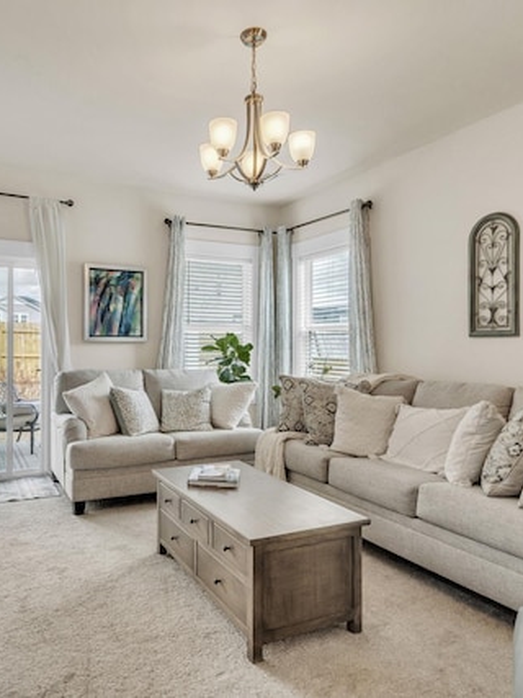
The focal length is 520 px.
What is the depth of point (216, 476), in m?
2.68
